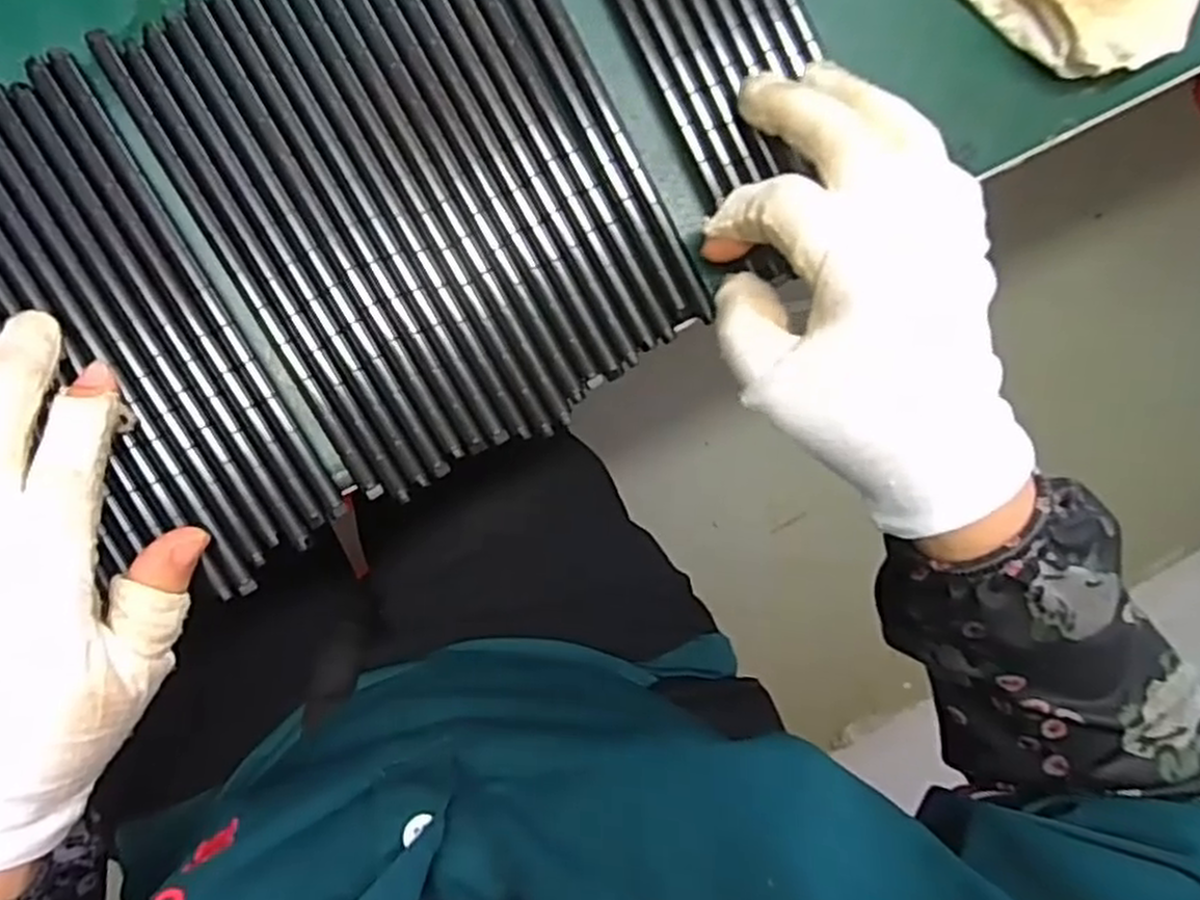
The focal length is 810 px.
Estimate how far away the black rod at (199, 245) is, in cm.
27.1
